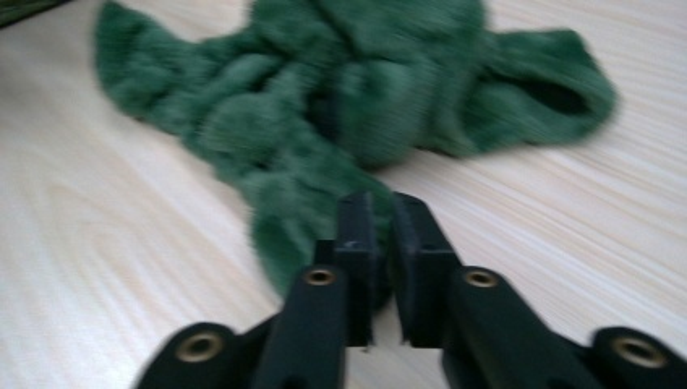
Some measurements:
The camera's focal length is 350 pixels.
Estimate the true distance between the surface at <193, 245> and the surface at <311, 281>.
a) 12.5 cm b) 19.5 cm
a)
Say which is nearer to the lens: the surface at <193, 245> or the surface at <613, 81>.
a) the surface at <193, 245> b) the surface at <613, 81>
a)
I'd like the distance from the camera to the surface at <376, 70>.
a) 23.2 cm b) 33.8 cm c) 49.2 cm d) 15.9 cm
d)
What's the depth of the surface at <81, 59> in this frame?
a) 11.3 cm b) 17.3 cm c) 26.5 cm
c)
